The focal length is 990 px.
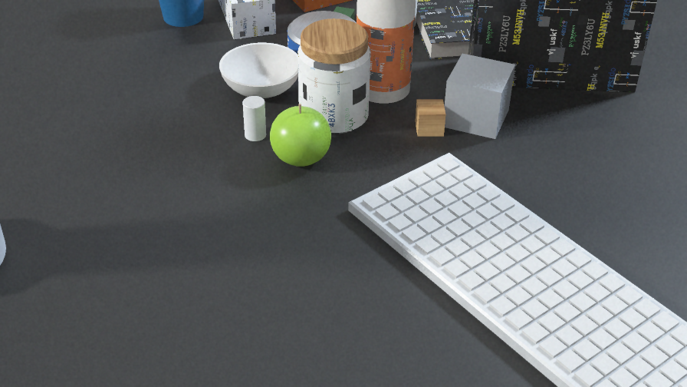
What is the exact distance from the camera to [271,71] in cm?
112.9

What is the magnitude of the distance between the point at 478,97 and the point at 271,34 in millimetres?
305

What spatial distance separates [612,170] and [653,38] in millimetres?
283

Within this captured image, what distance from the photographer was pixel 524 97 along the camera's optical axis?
1105 millimetres

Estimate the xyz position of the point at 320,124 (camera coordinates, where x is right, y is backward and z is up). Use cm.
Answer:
(-2.3, -97.5, 6.8)

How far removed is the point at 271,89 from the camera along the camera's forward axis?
1.065 metres

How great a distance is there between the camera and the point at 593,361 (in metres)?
0.788

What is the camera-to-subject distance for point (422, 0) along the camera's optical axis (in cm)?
122.9

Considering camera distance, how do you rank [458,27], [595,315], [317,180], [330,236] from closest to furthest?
[595,315] → [330,236] → [317,180] → [458,27]

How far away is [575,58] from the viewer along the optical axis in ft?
3.581

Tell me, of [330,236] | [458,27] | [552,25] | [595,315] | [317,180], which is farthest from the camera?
[458,27]

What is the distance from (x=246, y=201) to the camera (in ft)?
3.151

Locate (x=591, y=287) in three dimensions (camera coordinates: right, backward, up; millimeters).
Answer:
(213, -851, -81)

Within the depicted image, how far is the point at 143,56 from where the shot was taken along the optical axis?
116.1 cm

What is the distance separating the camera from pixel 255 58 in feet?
3.711

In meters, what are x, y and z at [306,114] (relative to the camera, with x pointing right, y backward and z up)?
(-0.037, -0.977, 0.078)

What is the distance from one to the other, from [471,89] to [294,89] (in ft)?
0.690

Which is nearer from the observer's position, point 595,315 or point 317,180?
point 595,315

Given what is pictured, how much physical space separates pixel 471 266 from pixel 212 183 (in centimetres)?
27.6

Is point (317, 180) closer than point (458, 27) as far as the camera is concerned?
Yes

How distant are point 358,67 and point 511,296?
0.295 m

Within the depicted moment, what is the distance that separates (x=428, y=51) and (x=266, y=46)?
7.66 inches
